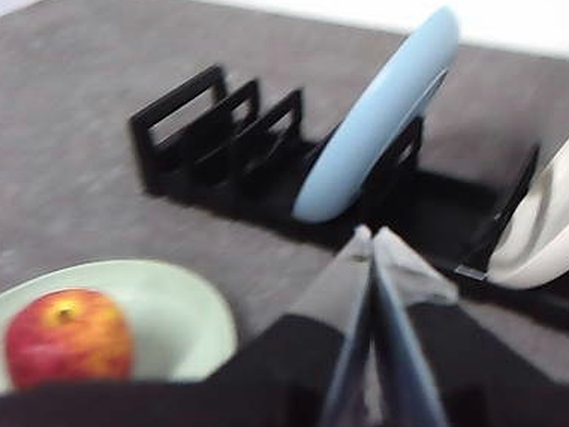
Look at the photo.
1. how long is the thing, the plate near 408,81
7.1in
